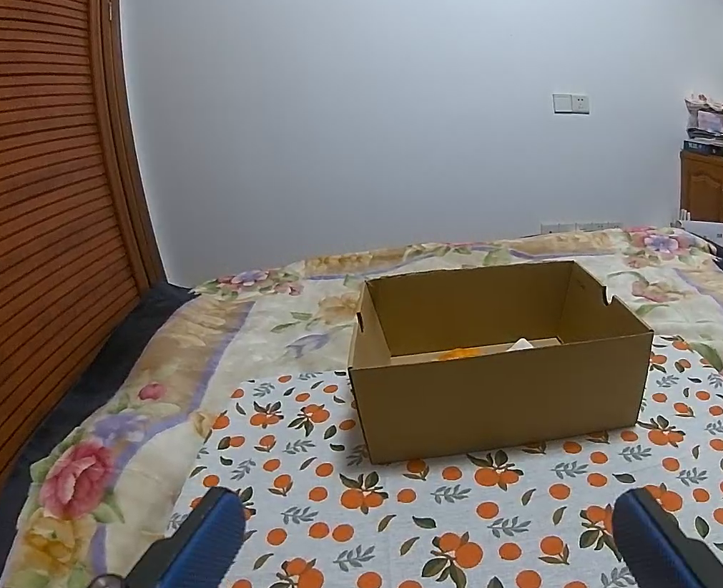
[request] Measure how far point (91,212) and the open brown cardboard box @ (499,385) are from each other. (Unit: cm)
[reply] 88.4
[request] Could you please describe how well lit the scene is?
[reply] The scene is evenly lit and clear enough to make out the main objects.
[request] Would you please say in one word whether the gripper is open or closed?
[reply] Open
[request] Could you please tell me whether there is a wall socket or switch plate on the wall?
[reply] Yes, there is.
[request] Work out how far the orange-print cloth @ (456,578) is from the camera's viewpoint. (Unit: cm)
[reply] 29.5
